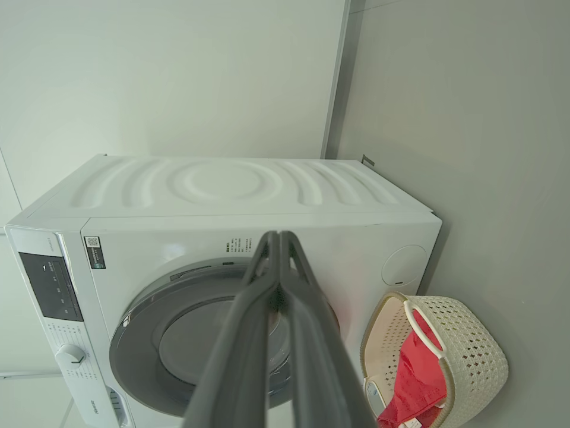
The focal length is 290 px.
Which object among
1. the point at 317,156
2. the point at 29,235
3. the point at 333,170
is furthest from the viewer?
the point at 317,156

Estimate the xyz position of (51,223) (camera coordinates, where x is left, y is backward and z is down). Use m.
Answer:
(0.415, -0.481, 0.016)

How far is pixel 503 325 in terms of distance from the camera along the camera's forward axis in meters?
0.490

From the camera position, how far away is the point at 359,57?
1.114 metres

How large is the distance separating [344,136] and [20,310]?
1.587 m

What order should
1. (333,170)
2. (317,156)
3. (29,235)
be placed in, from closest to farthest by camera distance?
(29,235) → (333,170) → (317,156)

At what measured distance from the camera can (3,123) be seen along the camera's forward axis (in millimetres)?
916

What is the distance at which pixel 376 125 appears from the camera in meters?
0.965

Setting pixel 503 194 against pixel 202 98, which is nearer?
pixel 503 194

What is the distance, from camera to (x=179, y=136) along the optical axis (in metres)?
1.062

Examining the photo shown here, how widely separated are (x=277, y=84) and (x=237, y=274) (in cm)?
78.2

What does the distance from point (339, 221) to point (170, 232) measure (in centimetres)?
32.3

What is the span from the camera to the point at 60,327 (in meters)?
0.540

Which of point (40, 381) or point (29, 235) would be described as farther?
point (40, 381)

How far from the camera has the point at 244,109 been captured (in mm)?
1070

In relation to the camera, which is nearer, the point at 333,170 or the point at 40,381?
the point at 333,170

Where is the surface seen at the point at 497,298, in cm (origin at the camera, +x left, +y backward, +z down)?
(-37.4, -50.8, 14.8)

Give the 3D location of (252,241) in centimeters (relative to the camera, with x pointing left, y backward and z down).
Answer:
(6.2, -53.6, 5.1)

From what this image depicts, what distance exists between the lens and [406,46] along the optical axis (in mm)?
826

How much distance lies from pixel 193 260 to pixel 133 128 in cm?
72.4

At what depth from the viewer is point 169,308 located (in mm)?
529

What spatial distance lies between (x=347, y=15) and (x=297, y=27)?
0.179m

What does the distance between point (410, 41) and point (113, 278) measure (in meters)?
0.921
